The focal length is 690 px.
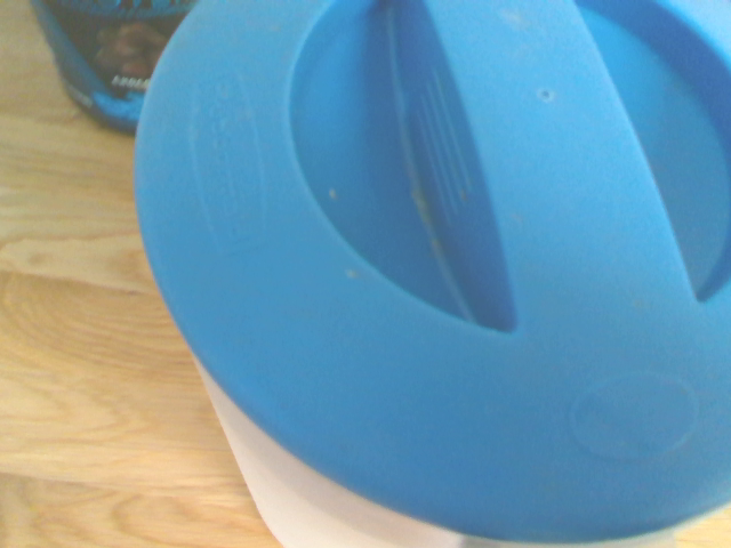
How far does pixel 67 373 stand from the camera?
34.5 centimetres

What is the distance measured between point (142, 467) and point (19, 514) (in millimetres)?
55

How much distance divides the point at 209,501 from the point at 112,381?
7.7cm

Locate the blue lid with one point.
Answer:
(457, 263)

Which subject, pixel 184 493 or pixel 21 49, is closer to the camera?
pixel 184 493

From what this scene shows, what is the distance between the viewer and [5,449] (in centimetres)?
32.5

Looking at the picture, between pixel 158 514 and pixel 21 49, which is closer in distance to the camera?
pixel 158 514

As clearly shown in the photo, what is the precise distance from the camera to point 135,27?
1.160ft

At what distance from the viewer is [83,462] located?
0.325 meters

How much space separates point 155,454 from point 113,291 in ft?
0.303

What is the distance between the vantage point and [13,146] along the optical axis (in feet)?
1.346

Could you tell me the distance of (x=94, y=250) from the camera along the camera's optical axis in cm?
38.1

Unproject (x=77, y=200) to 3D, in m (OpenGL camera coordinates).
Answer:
(-0.165, 0.038, -0.397)

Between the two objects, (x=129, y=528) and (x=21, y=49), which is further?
(x=21, y=49)

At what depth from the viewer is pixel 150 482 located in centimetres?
32.2

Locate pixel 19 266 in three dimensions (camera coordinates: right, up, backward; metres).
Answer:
(-0.184, 0.000, -0.372)

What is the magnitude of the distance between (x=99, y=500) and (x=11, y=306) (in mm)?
114

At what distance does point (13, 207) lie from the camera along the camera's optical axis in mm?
391
